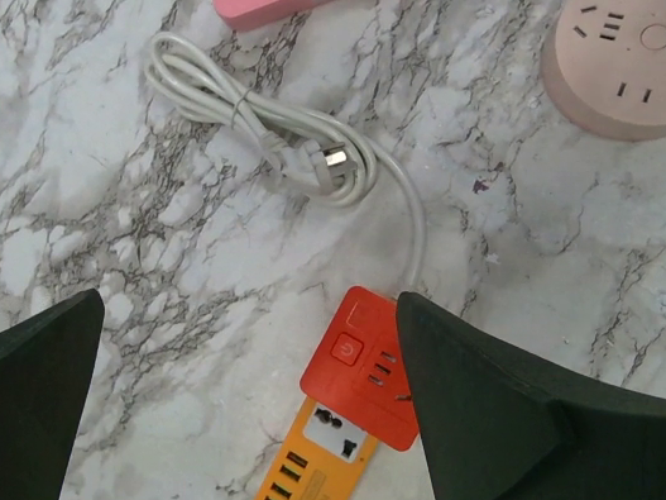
The left-right offset of the red cube socket with respect to the end effector is 4.7 cm to the right.
The left-right offset of the orange USB block at pixel (324, 455) with respect to the end effector is 3.8 cm to the right.
Only counting the approach direction, the red cube socket is forward of the fingertip plane by 2.0 cm.
The approach depth from the fingertips to the orange USB block at pixel (324, 455) is about 0.9 cm.
